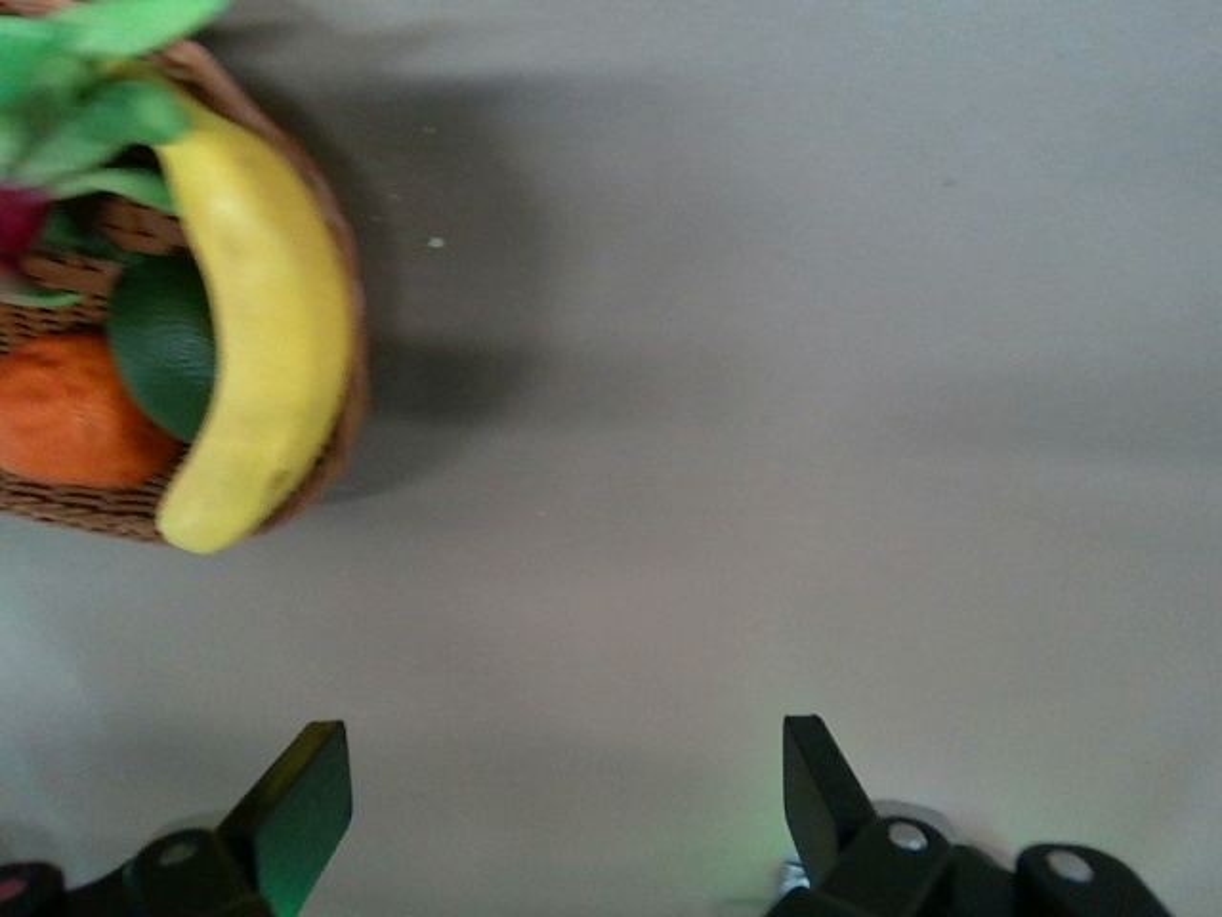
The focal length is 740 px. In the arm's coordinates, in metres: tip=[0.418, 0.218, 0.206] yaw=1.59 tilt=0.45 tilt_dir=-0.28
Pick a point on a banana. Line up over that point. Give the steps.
Banana: at (264, 249)
Where the gripper would land: (649, 357)
Gap right in the picture: about -0.105 m
Gap up in the picture: about 0.078 m
Picture right, in the arm's axes = (cos(yaw), sin(yaw)) = (cos(1.59), sin(1.59)) = (-0.019, 1.000)
Picture up, in the arm's axes = (-sin(yaw), cos(yaw)) = (-1.000, -0.019)
Move = gap right * picture right + gap up * picture up = -0.105 * (-0.019, 1.000) + 0.078 * (-1.000, -0.019) = (-0.076, -0.106) m
Goal = tip + move = (0.418, 0.218) + (-0.076, -0.106) = (0.342, 0.112) m
Length of the move = sqrt((-0.076)^2 + (-0.106)^2) = 0.130 m
Already lined up (within 0.02 m)? 0.130 >= 0.02, so no
